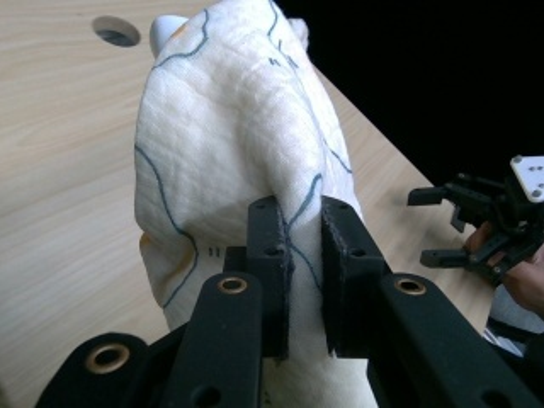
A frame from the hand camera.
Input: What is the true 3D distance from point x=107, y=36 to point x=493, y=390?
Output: Approx. 0.451 m
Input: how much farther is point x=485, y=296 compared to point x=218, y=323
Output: Approx. 0.389 m
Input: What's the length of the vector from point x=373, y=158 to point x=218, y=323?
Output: Approx. 0.462 m
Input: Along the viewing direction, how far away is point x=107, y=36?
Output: Approx. 0.393 m
